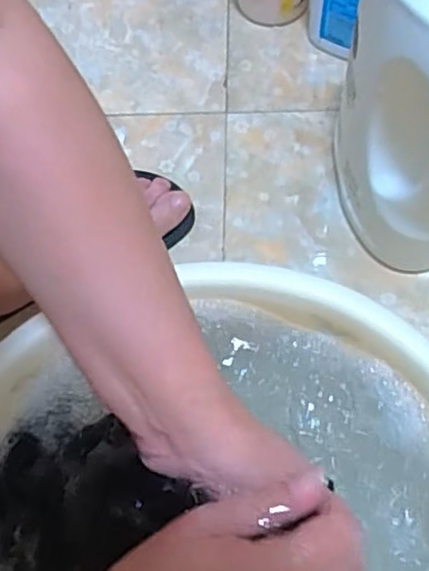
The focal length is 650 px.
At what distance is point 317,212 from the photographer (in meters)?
0.57

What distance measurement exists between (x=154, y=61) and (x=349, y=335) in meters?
0.39

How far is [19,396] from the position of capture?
41.0 centimetres

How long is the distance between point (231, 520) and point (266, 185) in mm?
356

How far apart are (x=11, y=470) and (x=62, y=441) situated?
1.34 inches

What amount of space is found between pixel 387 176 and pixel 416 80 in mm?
97

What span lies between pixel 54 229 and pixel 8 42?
8.0 centimetres

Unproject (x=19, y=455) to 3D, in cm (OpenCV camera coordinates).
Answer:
(-12.0, 10.3, 41.1)

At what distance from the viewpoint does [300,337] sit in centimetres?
41.3

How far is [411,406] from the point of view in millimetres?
388

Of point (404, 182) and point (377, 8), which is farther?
point (404, 182)

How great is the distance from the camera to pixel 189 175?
1.956 feet

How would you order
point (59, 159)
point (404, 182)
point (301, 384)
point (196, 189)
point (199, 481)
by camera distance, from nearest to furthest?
point (59, 159) → point (199, 481) → point (301, 384) → point (404, 182) → point (196, 189)

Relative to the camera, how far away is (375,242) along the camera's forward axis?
529 mm

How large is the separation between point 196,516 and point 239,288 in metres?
0.15

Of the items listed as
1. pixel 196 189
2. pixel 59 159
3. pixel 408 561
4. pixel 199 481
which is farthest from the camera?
pixel 196 189

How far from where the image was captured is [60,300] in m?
0.30

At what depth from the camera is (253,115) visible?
0.61m

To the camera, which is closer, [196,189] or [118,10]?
[196,189]

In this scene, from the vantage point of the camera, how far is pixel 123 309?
0.30 m

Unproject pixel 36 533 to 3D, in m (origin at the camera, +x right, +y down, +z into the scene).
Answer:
(-0.101, 0.140, 0.383)

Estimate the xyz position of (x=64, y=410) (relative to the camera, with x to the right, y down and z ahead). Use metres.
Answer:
(-0.093, 0.076, 0.413)

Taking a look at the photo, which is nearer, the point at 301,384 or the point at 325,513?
the point at 325,513
